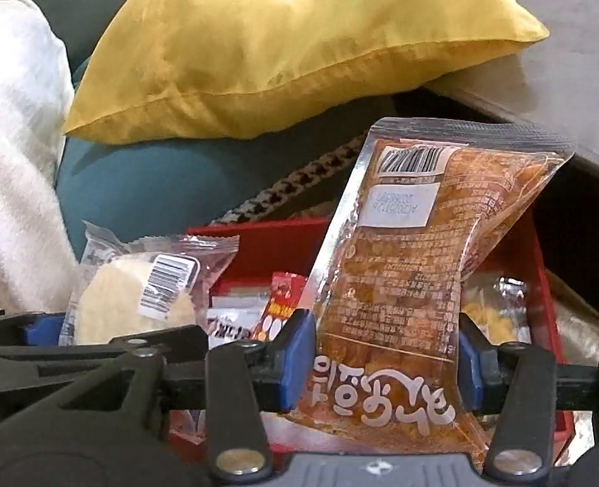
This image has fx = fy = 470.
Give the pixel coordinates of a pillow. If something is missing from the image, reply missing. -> <297, 26>
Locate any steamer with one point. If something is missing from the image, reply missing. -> missing
